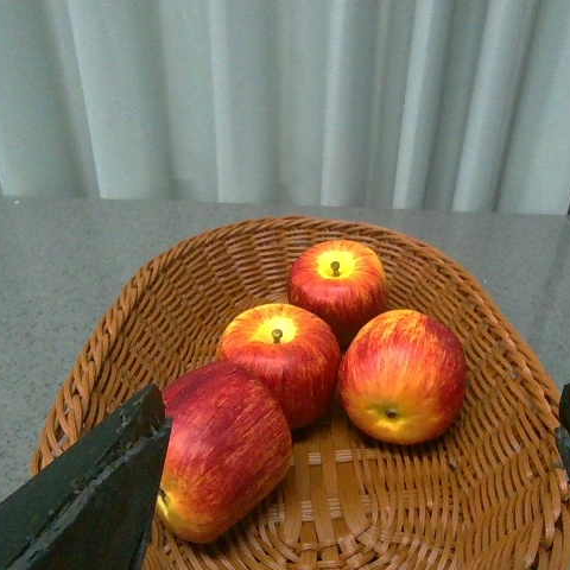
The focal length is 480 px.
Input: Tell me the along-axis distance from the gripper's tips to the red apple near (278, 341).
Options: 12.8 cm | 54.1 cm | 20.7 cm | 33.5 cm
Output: 12.8 cm
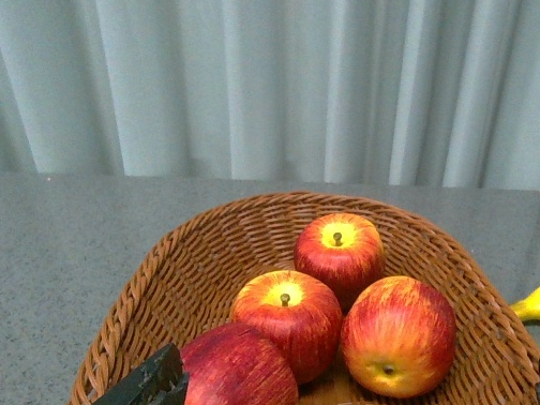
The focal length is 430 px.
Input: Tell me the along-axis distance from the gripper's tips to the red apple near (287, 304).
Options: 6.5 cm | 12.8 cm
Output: 12.8 cm
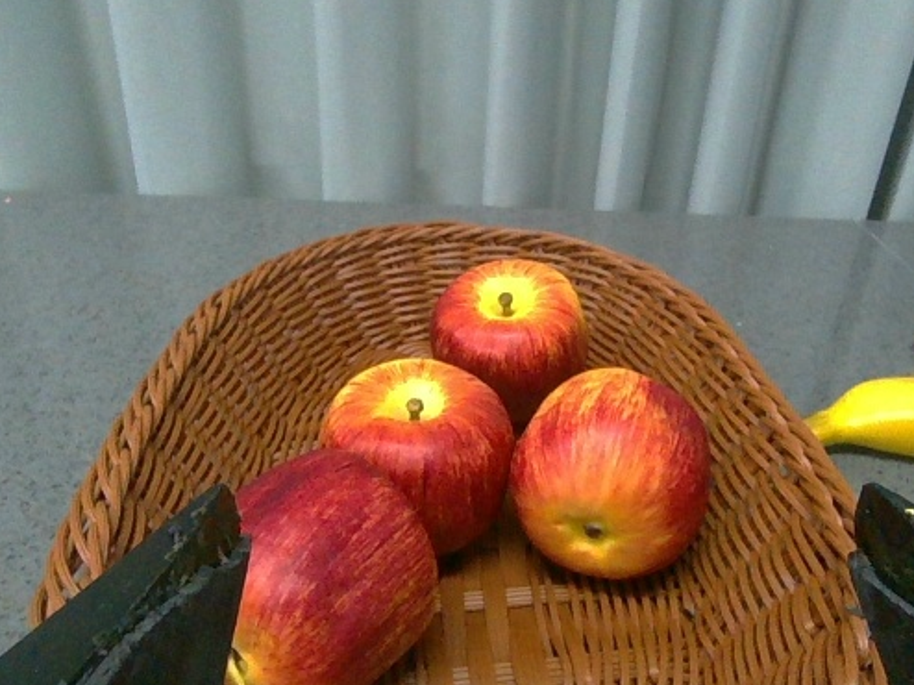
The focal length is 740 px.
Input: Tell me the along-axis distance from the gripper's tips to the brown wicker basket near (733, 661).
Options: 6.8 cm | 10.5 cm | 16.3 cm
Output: 6.8 cm
